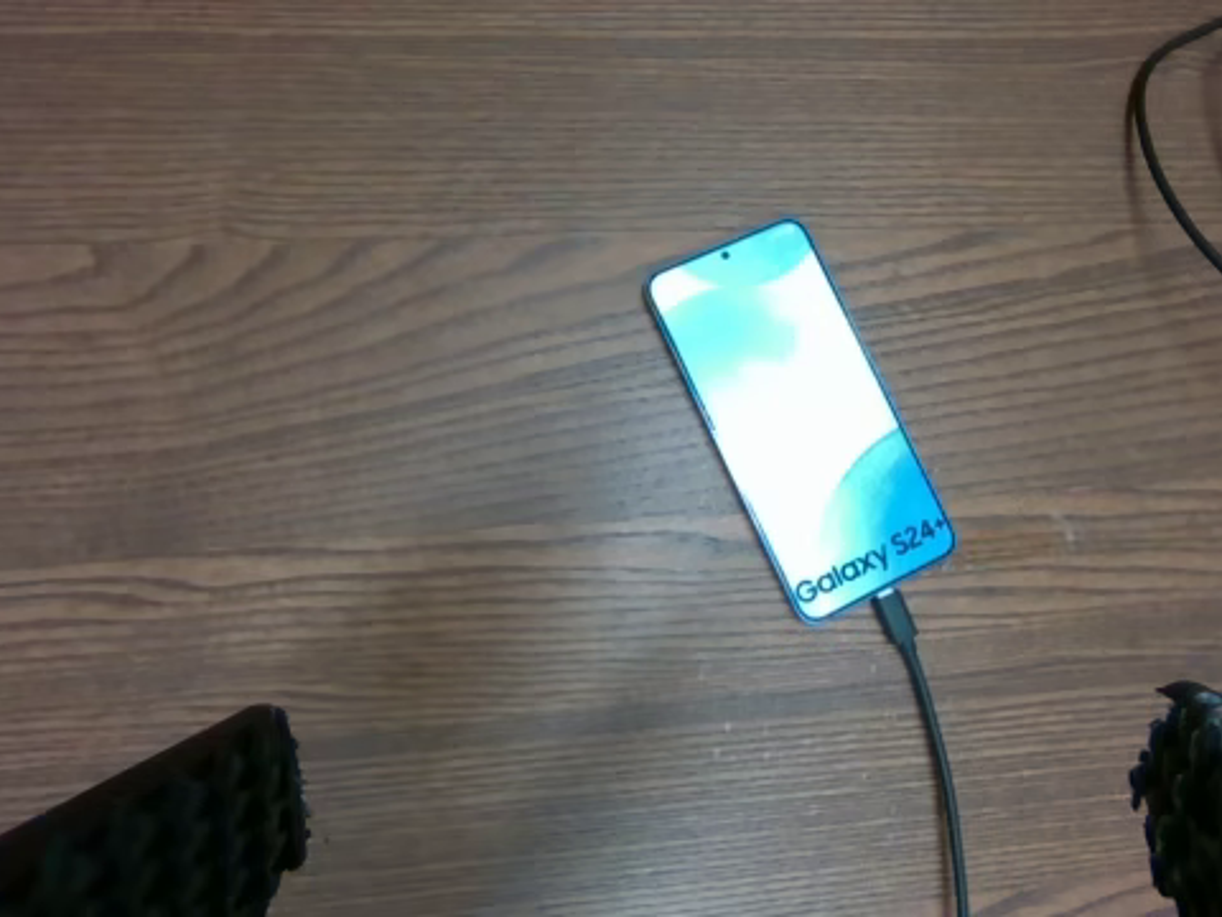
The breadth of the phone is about 3 in.
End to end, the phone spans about 6 in.
